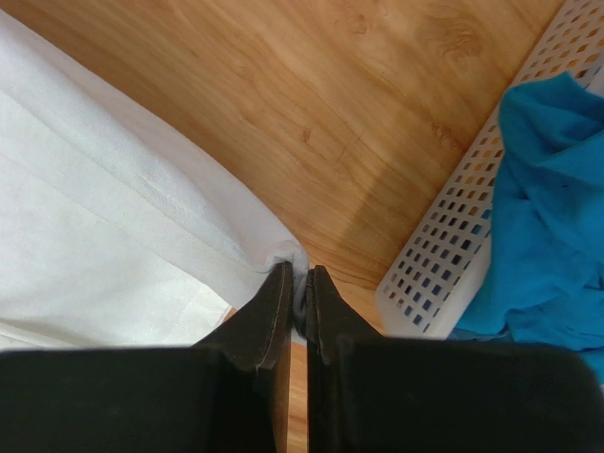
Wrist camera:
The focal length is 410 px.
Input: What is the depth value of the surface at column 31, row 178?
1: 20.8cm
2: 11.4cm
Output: 1
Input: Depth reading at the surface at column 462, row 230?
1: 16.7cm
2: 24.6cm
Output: 2
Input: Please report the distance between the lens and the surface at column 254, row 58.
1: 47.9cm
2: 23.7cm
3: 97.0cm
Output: 2
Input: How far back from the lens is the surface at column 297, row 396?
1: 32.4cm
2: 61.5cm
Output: 1
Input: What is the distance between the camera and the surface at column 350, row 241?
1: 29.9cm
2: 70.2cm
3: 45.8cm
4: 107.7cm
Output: 1
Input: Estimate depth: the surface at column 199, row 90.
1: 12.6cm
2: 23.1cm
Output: 2
